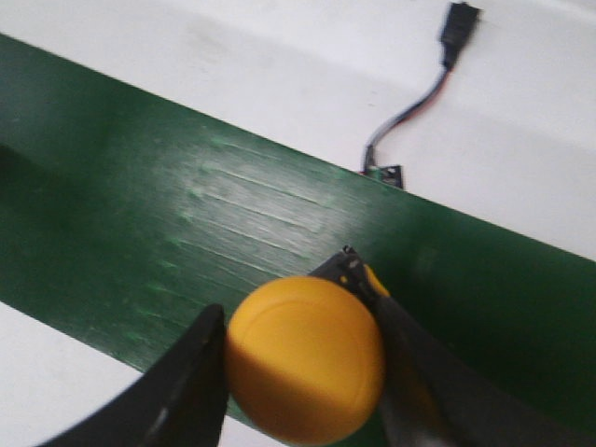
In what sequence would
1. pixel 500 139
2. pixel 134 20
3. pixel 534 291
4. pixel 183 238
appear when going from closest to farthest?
pixel 534 291 → pixel 183 238 → pixel 500 139 → pixel 134 20

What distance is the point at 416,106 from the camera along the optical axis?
29.4 centimetres

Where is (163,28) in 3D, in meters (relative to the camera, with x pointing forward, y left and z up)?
(0.332, 0.098, 0.142)

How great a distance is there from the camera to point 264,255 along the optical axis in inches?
9.54

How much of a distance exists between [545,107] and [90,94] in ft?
0.901

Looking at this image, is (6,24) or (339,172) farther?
(6,24)

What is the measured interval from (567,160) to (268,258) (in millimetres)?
195

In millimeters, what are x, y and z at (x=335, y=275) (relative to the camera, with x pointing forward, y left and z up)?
(121, -10, -14)

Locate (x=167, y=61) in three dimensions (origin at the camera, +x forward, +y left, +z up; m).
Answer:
(0.330, 0.094, 0.117)

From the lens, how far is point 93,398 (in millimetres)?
333

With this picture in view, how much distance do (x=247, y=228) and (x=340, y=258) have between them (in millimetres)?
124

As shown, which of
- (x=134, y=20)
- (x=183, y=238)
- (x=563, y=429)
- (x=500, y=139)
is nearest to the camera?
(x=563, y=429)

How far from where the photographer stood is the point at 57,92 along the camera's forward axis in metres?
0.265

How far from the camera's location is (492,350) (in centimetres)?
22.1

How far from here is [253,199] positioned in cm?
24.4

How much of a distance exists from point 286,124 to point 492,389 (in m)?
0.259

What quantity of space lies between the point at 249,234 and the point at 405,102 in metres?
0.141

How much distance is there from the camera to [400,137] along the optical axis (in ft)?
0.983

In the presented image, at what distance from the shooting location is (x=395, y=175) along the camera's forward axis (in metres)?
0.297

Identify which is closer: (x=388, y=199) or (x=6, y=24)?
(x=388, y=199)

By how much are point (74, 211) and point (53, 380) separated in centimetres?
15.3

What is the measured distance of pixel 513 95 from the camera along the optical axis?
0.291 m

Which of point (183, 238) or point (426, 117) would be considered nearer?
point (183, 238)
